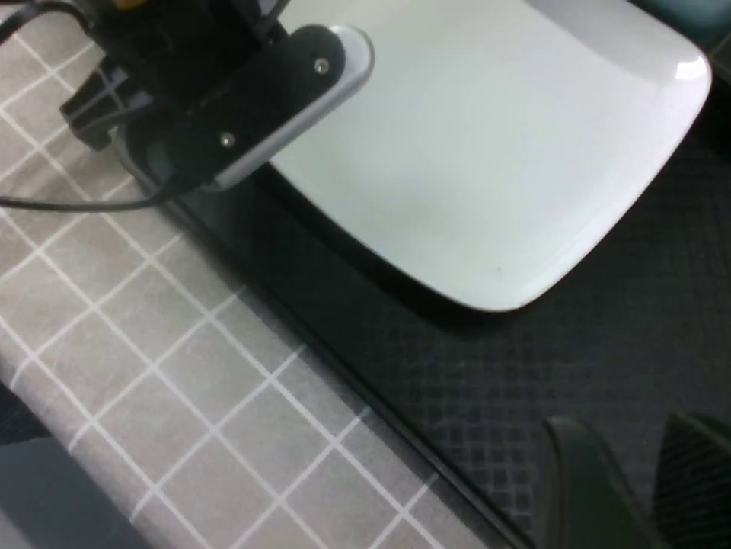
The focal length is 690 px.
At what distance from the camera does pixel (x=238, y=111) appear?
about 27.8 cm
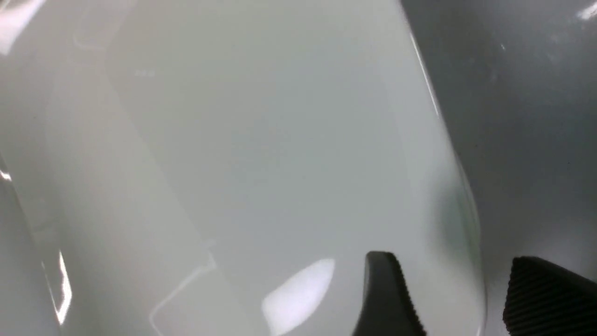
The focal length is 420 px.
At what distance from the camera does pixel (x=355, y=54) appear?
about 16.0 cm
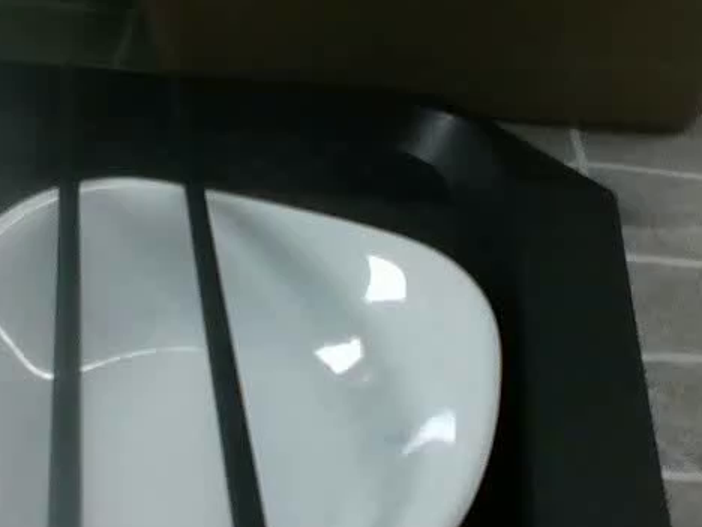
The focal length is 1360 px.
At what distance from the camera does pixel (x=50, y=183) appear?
about 37.7 cm
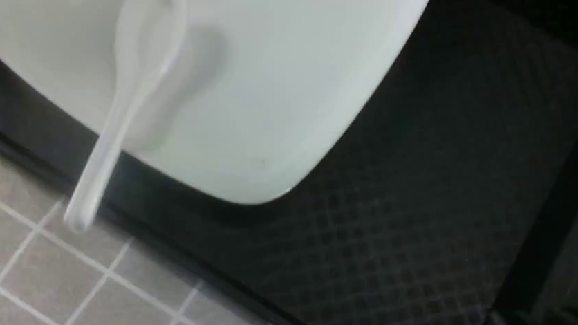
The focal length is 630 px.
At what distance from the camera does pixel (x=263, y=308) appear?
about 35.1 cm
